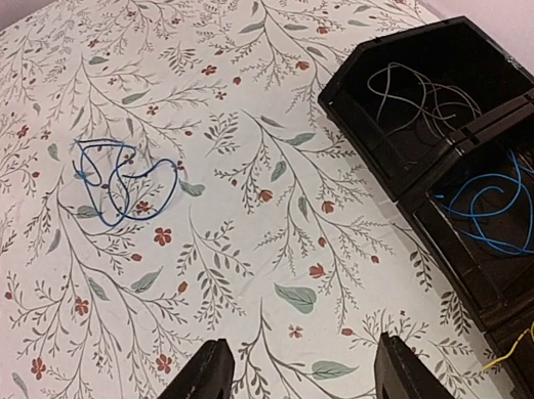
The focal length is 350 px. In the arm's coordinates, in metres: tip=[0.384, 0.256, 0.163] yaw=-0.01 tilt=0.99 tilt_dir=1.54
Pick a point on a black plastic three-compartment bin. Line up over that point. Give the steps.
Black plastic three-compartment bin: pixel (421, 167)
Spot straight below the gripper: (297, 362)
Offset right in the image ≈ 0.094 m
Offset up in the image ≈ 0.126 m
Image right, in the arm's axes = (cos(yaw), sin(yaw)) = (cos(-0.01), sin(-0.01)) = (1.000, -0.010)
Image up, in the arm's axes = (-sin(yaw), cos(yaw)) = (0.010, 1.000)
Move = offset right · image right + offset up · image up = 0.094 · (1.000, -0.010) + 0.126 · (0.010, 1.000) = (0.095, 0.125) m
New position = tip + move = (0.384, 0.256) + (0.095, 0.125) = (0.479, 0.381) m
Length of the move = √(0.095² + 0.125²) = 0.157 m
Lined up before the move (within 0.02 m)? 0.157 ≥ 0.02, so no
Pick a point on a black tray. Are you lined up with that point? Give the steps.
Black tray: pixel (451, 50)
Spot straight below the gripper: (297, 362)
Offset right in the image ≈ 0.172 m
Offset up in the image ≈ 0.283 m
Image right, in the arm's axes = (cos(yaw), sin(yaw)) = (cos(-0.01), sin(-0.01)) = (1.000, -0.010)
Image up, in the arm's axes = (-sin(yaw), cos(yaw)) = (0.010, 1.000)
Move = offset right · image right + offset up · image up = 0.172 · (1.000, -0.010) + 0.283 · (0.010, 1.000) = (0.175, 0.281) m
New position = tip + move = (0.384, 0.256) + (0.175, 0.281) = (0.559, 0.537) m
Length of the move = √(0.175² + 0.281²) = 0.331 m
Lined up (within 0.02 m)? 0.331 ≥ 0.02, so no
